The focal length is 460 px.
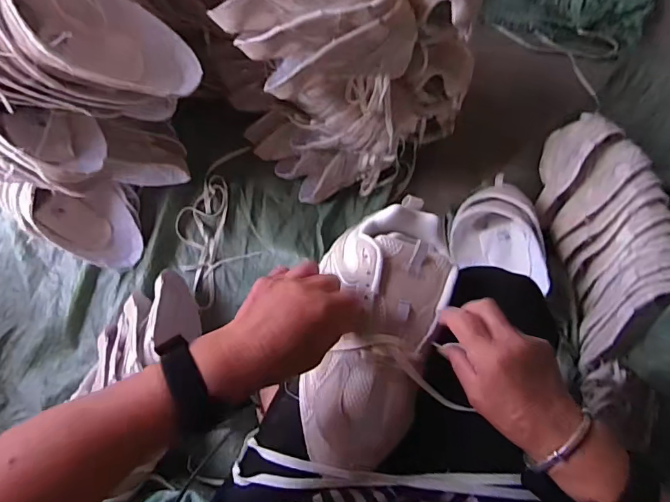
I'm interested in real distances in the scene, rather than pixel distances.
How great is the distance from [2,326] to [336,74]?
2.578 ft

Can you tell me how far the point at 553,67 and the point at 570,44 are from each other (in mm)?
79

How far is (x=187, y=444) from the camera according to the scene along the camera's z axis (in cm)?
78.9

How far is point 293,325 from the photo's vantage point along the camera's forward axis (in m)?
0.351

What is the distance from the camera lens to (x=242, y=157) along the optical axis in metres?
0.977

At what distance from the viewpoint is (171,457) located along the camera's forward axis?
2.531 ft

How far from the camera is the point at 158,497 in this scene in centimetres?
69.2

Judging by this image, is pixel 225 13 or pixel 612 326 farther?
pixel 612 326

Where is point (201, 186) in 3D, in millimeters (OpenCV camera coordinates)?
(-281, -136, 966)

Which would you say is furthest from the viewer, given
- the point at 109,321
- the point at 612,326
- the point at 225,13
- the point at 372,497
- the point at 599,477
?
the point at 109,321

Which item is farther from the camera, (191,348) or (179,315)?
(179,315)

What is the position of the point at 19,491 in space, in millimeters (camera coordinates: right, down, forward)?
(-183, 140, 265)

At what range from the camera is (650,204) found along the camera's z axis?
0.821 m

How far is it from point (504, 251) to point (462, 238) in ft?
0.274

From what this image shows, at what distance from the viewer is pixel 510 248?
87.2 cm

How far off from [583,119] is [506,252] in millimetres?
325

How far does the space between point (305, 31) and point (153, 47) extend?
0.222m

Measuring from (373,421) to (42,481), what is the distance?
0.810ft

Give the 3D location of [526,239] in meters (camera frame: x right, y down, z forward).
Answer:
(0.359, -0.021, 0.857)

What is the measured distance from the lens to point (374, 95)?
26.78 inches

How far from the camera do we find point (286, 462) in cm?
44.1

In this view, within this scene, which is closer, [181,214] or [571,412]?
[571,412]

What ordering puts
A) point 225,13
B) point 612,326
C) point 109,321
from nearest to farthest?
point 225,13
point 612,326
point 109,321
